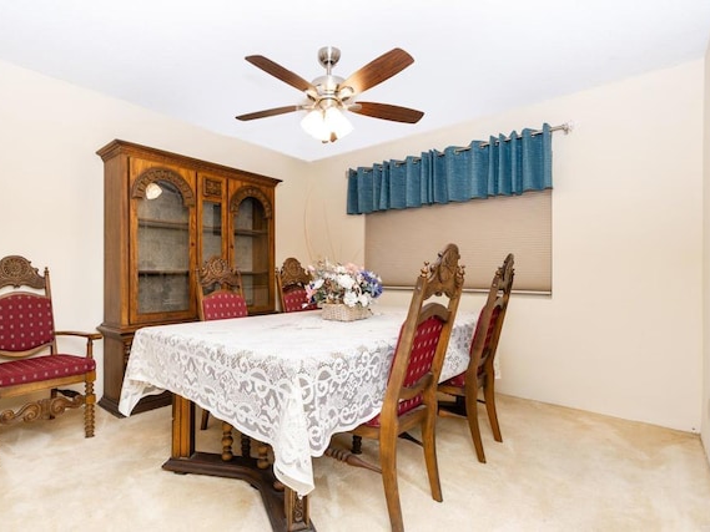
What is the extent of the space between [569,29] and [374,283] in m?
1.80

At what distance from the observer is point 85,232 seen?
292cm

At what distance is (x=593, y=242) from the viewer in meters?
2.95

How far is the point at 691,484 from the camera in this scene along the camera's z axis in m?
1.95

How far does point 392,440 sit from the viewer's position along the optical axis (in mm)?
1522

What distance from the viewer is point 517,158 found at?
124 inches

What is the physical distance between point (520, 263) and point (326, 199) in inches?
88.9

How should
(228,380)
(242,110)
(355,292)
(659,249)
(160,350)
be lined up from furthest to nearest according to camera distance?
(242,110) > (659,249) > (355,292) > (160,350) > (228,380)

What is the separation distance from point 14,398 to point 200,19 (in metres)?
2.68

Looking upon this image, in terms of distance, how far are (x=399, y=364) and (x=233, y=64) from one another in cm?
223

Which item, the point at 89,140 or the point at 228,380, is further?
the point at 89,140

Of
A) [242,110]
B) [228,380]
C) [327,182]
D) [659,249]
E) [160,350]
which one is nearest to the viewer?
[228,380]

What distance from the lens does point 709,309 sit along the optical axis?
234 centimetres

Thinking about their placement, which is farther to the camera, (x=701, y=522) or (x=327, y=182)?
(x=327, y=182)

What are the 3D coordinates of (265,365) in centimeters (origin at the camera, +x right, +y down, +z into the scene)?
(-31, 35, 139)

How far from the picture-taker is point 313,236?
15.4ft

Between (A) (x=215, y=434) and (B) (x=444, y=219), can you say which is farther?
(B) (x=444, y=219)

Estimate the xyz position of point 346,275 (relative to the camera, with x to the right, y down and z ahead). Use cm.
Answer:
(-5, 6, 226)

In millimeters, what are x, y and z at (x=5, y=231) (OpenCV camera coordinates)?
(-2289, -228, 2547)

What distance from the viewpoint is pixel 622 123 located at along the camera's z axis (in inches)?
112

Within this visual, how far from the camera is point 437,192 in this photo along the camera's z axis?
357 cm

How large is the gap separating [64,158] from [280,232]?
2095 millimetres

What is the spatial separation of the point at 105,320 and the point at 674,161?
4.10m
